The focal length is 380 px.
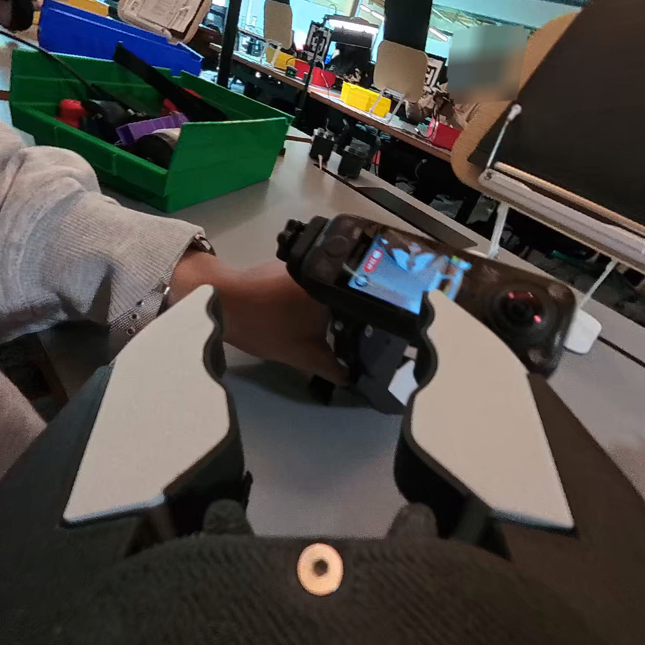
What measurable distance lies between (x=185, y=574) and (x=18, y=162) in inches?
10.67

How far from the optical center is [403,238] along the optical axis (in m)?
0.17

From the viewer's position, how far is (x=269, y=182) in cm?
62.1

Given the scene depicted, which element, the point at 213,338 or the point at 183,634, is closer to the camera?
the point at 183,634

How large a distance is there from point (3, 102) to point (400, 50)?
6.368 ft

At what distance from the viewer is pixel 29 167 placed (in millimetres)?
219

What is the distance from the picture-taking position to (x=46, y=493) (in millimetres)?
64

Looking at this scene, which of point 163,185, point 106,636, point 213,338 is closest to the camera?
point 106,636

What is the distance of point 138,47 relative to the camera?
737 mm

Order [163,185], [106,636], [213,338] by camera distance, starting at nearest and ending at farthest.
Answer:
1. [106,636]
2. [213,338]
3. [163,185]

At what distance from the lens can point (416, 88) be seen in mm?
1938

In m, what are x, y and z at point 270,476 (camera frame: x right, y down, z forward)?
(-0.029, 0.087, 0.216)

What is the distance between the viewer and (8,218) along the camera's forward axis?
0.20 metres

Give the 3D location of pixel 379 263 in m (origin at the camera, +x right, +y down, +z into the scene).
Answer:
(0.025, -0.027, 0.165)

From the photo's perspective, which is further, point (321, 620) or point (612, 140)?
point (612, 140)

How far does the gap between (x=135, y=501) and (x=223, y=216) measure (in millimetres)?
442

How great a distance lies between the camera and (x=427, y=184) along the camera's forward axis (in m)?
1.98

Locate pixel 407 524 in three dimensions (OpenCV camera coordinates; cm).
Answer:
(1.3, 3.2, 6.1)

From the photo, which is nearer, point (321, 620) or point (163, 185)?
point (321, 620)

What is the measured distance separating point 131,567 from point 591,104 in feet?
1.89

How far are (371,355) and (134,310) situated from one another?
0.456ft

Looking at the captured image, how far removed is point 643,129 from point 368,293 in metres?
0.45

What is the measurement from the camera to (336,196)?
0.67 metres
